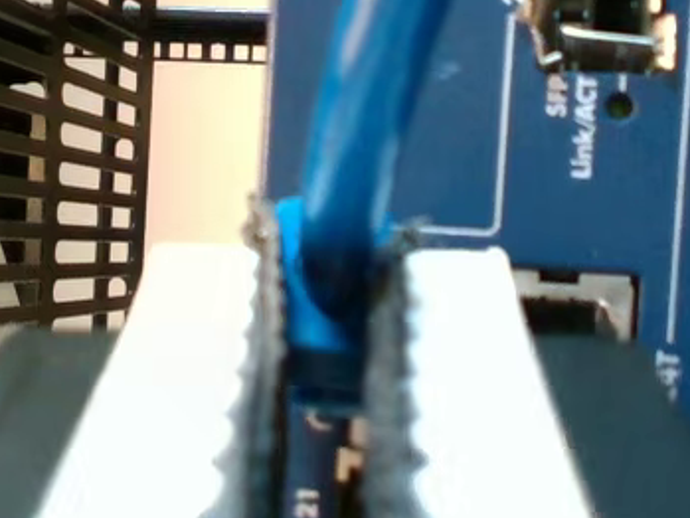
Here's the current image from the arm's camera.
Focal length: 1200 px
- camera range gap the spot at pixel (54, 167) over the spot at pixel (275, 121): 13.3 inches
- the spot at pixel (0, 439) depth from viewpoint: 3.1 inches
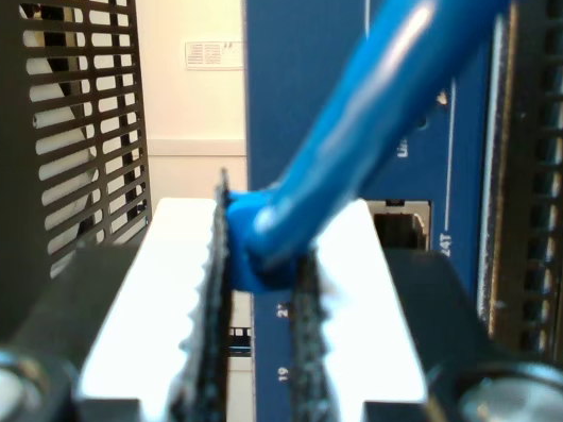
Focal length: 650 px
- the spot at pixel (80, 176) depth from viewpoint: 16.7 inches
